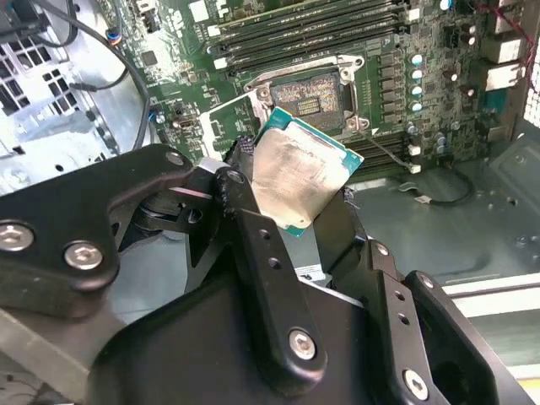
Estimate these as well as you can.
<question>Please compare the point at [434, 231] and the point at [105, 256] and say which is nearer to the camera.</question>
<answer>The point at [105, 256].</answer>
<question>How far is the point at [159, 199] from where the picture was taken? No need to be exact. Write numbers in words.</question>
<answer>Ten centimetres.</answer>
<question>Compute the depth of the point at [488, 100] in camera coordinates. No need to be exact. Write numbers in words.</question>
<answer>Twenty-nine centimetres.</answer>
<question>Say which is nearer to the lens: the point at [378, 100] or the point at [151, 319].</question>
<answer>The point at [151, 319].</answer>
